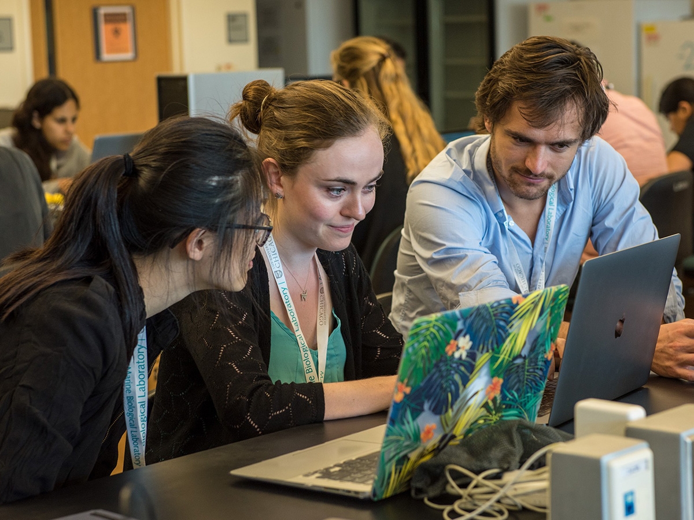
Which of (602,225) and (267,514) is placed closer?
(267,514)

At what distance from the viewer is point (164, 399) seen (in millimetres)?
1537

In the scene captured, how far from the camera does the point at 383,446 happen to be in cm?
93

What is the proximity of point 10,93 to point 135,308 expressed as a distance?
5.06m

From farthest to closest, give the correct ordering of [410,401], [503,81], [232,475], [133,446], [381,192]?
[381,192] → [503,81] → [133,446] → [232,475] → [410,401]

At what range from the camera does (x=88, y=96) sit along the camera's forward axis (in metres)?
6.10

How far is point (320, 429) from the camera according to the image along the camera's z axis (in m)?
1.29

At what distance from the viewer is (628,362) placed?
1389 mm

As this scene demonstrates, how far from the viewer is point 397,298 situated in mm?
2020

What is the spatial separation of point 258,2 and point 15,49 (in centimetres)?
242

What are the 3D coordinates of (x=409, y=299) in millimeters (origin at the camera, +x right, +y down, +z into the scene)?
(140, 88, 1987)

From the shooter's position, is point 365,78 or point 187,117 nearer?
point 187,117

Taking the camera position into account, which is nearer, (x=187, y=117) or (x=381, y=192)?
(x=187, y=117)

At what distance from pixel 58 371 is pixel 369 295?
0.78 metres

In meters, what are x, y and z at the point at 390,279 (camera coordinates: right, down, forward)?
(0.12, 0.06, 2.55)

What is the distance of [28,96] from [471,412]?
3.74m

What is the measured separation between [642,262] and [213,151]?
646 millimetres

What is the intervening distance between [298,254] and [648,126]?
2867mm

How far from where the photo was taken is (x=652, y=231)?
6.46ft

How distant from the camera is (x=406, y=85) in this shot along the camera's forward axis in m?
3.36

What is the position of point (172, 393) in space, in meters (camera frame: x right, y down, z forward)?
(-0.30, 0.23, 1.52)

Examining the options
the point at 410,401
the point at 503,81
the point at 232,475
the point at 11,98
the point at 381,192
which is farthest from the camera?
the point at 11,98

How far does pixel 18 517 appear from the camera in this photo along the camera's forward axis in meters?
1.00
